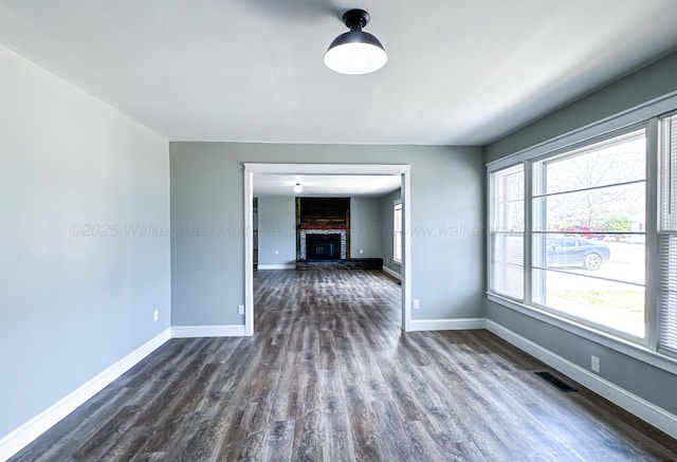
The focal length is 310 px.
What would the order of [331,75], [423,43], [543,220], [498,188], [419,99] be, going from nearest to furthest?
1. [423,43]
2. [331,75]
3. [419,99]
4. [543,220]
5. [498,188]

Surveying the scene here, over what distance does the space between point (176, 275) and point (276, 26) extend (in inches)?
126

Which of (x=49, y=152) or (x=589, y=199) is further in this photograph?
(x=589, y=199)

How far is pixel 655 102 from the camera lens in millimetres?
2084

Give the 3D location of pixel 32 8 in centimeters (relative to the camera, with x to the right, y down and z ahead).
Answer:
(-154, -111, 157)

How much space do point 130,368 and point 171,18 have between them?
3.04m

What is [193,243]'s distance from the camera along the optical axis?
390cm

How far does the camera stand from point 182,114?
300 centimetres

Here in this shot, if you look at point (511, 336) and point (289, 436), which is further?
point (511, 336)

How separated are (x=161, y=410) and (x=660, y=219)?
149 inches

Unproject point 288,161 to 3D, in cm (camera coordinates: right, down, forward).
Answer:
(-64, -89, 398)

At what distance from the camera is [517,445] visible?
76.1 inches

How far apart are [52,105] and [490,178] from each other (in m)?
4.40

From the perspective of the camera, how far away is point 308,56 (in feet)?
6.64

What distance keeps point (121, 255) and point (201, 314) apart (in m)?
1.30

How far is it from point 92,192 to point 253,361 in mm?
2120

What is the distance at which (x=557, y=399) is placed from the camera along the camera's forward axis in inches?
96.4

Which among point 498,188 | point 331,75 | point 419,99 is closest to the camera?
point 331,75

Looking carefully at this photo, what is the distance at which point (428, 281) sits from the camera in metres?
4.13

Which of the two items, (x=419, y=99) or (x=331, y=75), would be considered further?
(x=419, y=99)

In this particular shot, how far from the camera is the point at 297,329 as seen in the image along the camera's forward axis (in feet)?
14.0

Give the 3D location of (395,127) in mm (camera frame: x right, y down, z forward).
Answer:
(619, -1133, 3418)

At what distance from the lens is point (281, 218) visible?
34.8 ft
